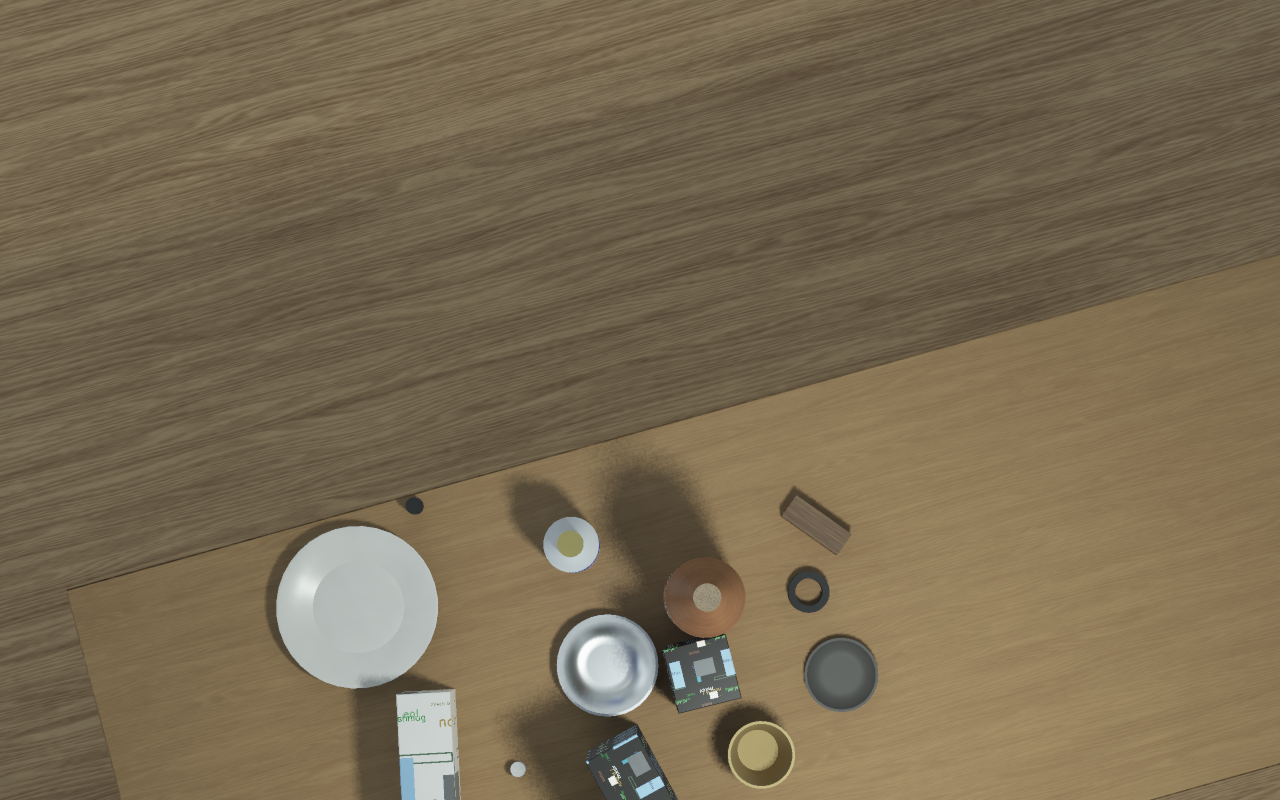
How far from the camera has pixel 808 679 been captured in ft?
10.451

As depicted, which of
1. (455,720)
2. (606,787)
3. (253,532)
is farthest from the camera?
(253,532)

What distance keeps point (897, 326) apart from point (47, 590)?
135.9 centimetres

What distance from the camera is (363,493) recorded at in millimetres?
4161

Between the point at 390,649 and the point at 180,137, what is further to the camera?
the point at 180,137

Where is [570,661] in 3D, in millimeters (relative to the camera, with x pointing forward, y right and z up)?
(3191, -81, -306)

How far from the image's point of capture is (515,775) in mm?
3175

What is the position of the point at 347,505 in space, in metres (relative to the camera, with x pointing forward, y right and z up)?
(4.160, -0.447, -0.161)

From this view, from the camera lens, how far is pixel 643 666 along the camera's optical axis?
3.192m

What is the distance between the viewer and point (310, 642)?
3192 millimetres

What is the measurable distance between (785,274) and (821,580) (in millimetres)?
1075

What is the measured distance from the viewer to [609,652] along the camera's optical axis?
319.8cm

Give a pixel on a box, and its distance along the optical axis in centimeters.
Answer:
[701,672], 299.5 centimeters

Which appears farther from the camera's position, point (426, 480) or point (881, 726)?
point (426, 480)

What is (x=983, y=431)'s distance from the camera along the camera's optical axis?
322.1 cm

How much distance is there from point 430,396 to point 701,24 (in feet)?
2.333

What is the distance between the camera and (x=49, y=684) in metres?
4.140

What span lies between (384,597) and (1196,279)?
1.032 metres
